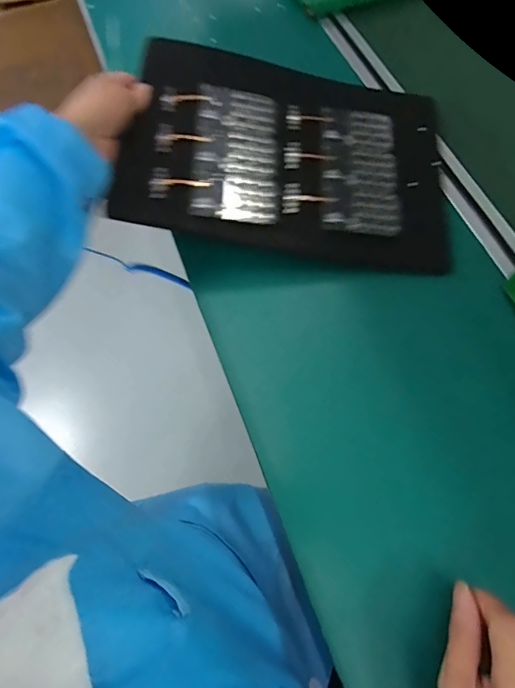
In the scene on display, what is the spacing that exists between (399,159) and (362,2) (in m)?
0.30

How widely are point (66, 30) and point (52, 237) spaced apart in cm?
95.5

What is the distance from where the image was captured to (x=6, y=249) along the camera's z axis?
0.31 metres

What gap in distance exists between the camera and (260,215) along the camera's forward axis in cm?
38.3

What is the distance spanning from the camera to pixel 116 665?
19.0 cm

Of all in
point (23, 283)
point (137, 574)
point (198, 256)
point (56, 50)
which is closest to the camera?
point (137, 574)

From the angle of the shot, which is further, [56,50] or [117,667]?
[56,50]

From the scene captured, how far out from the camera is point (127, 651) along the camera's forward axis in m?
0.20

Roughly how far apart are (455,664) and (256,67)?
0.57m

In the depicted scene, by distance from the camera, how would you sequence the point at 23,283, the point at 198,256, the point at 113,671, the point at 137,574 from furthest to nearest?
the point at 198,256 → the point at 23,283 → the point at 137,574 → the point at 113,671

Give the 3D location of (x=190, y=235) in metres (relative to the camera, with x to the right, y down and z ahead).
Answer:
(-0.066, -0.107, 0.389)

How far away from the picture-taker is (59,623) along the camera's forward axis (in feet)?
0.54

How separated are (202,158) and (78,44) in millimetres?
908

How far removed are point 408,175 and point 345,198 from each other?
0.09 m

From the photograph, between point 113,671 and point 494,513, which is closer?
point 113,671

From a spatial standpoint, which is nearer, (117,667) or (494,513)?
(117,667)

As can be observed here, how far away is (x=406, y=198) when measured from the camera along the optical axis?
0.42 m

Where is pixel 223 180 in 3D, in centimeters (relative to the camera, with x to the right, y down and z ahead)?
(-3.4, -16.1, 38.8)

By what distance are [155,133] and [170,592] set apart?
15.34 inches

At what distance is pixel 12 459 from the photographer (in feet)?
0.76

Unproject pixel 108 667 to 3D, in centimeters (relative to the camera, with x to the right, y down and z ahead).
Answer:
(-7.0, 15.3, 18.6)

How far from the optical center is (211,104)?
409mm

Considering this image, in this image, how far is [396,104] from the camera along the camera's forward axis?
46.7 cm
